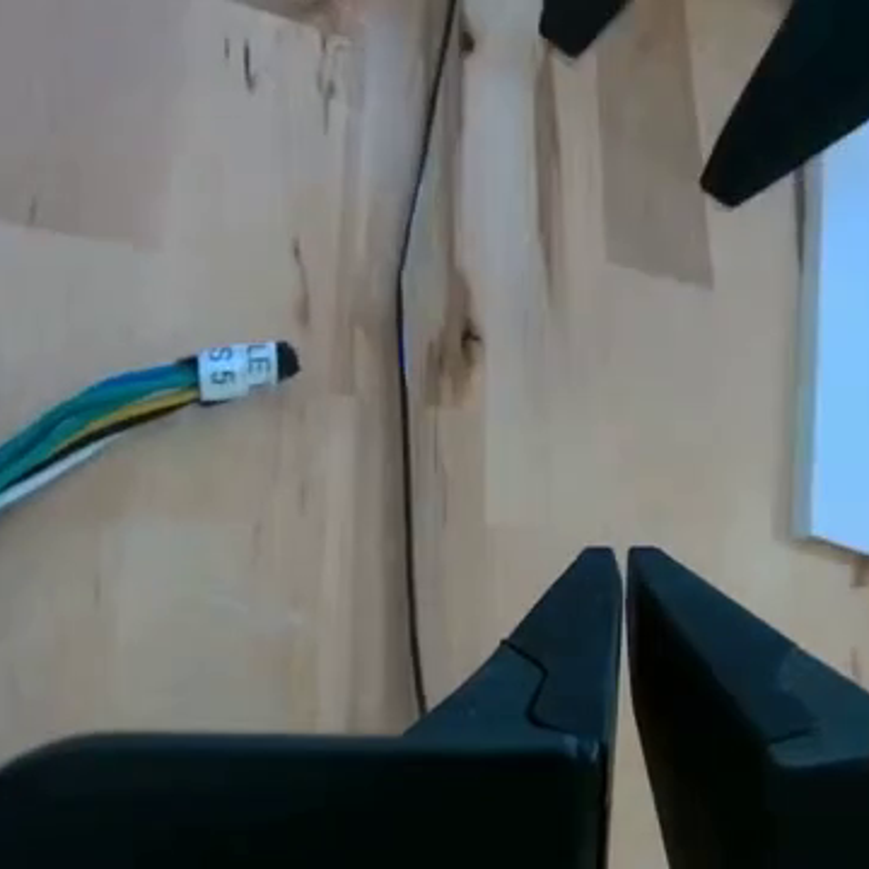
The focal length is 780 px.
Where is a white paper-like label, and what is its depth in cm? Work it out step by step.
Position in the image: (237, 365)
Edges: (199, 372), (276, 372)
Size in the image = 276 − 199 = 77 px
Actual size ≈ 1.7 cm
Distance = focal length × actual size / size in the image = 780 × 1.7 / 77 = 17.2 cm
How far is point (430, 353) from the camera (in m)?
0.223
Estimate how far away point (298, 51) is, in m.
0.227
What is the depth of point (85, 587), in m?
0.169
